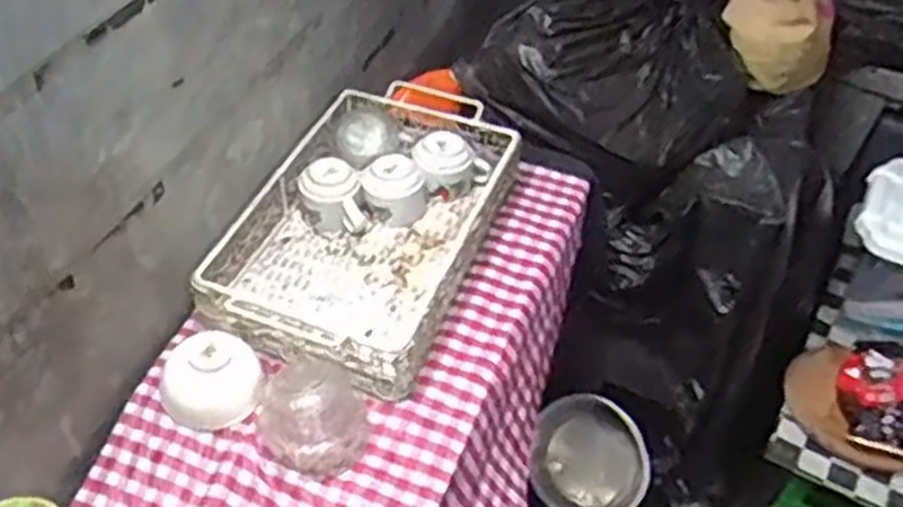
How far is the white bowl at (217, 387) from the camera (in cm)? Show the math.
Opposite edges: (159, 379), (263, 379)
Physical size ~ 11.0 cm
Size in the image = 263 - 159 = 104 px
Focal length ~ 860 px
Distance from the camera = focal length * physical size / size in the image = 860 * 11.0 / 104 = 91.0 cm
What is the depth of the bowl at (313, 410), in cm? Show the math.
Opposite edges: (314, 358), (314, 478)
Physical size ~ 12.3 cm
Size in the image = 478 - 358 = 120 px
Distance from the camera = focal length * physical size / size in the image = 860 * 12.3 / 120 = 88.2 cm
